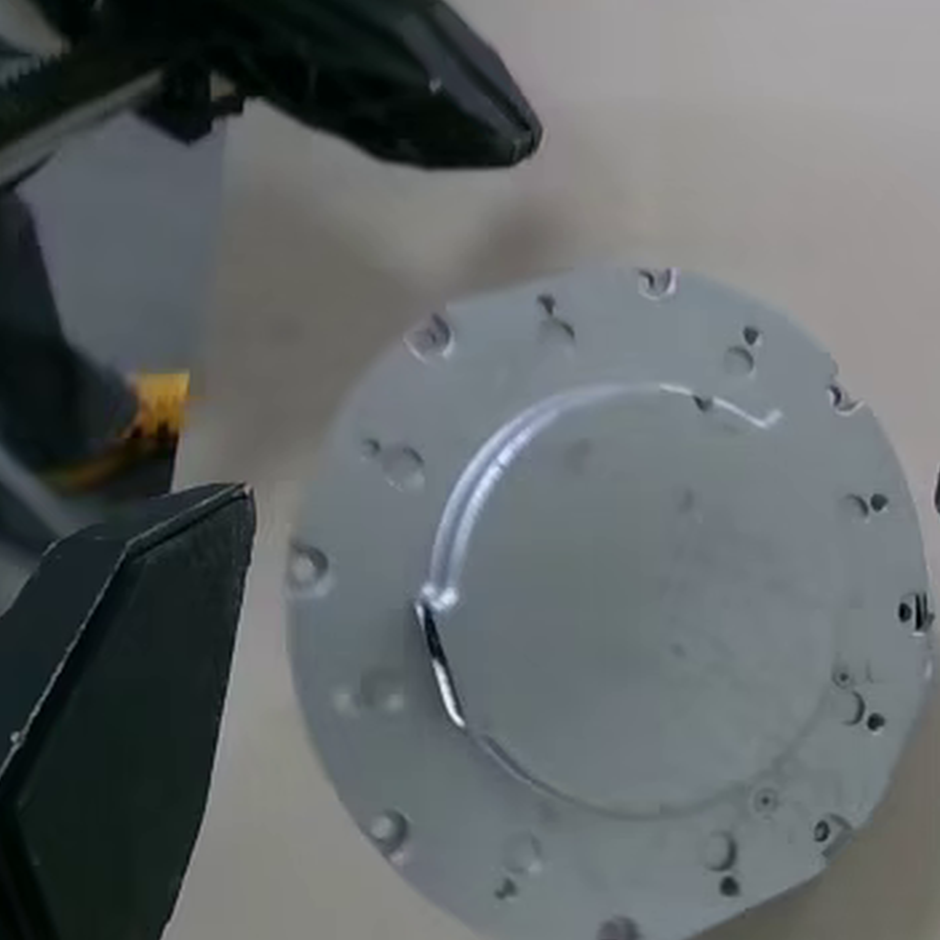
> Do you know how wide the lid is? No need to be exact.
Around 8 centimetres
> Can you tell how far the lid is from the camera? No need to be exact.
Around 12 centimetres
